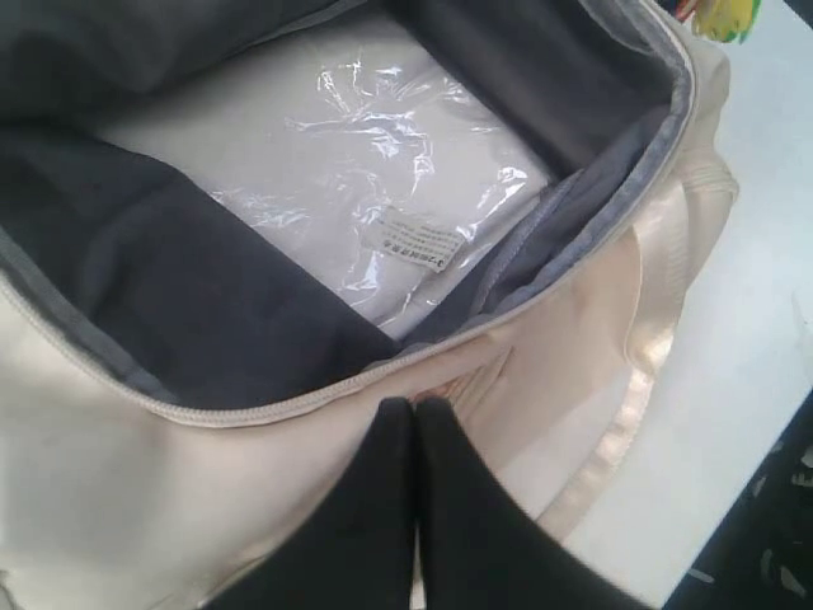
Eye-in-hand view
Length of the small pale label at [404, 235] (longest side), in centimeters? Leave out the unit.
4.6
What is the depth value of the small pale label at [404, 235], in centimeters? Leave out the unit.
33.1
